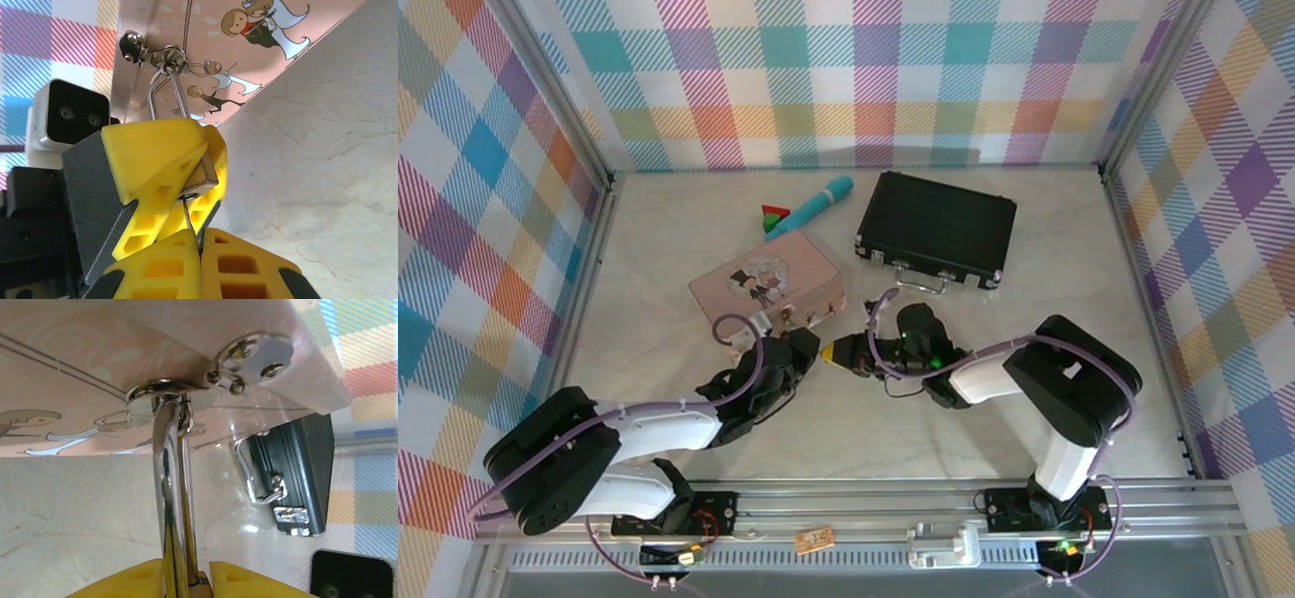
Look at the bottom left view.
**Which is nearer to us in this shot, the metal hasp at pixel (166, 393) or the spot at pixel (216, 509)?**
The metal hasp at pixel (166, 393)

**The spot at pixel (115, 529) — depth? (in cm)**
About 18.3 cm

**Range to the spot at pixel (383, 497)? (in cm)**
About 75.5 cm

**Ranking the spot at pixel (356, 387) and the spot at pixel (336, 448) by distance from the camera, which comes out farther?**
The spot at pixel (336, 448)

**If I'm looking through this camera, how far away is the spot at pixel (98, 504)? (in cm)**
About 17.3 cm

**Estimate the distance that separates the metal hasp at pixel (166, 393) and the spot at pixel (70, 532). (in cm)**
About 11.8 cm

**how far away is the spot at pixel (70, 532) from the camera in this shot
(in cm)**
About 15.5 cm

